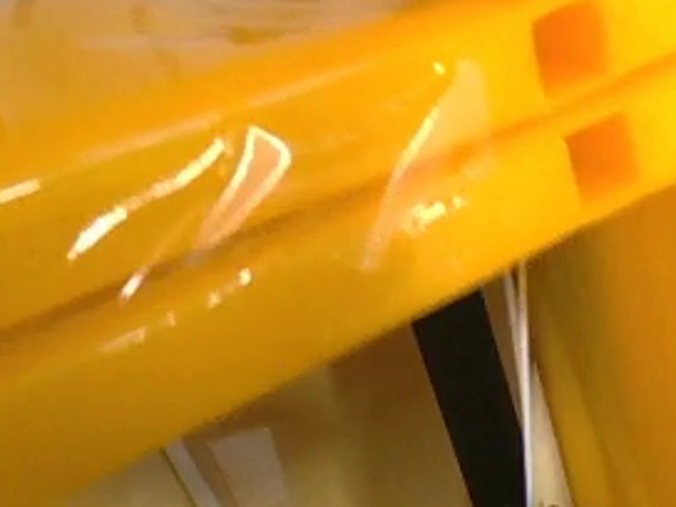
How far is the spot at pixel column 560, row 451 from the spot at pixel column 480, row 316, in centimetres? 2.9
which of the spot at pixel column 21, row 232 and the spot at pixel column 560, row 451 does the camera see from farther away spot at pixel column 560, row 451
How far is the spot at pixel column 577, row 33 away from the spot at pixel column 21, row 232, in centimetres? 4.6
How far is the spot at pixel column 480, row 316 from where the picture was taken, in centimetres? 16.8
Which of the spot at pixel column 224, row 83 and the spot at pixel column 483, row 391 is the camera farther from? spot at pixel column 483, row 391
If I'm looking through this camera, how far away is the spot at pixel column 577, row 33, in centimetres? 9.0
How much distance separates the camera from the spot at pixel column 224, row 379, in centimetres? 8.2
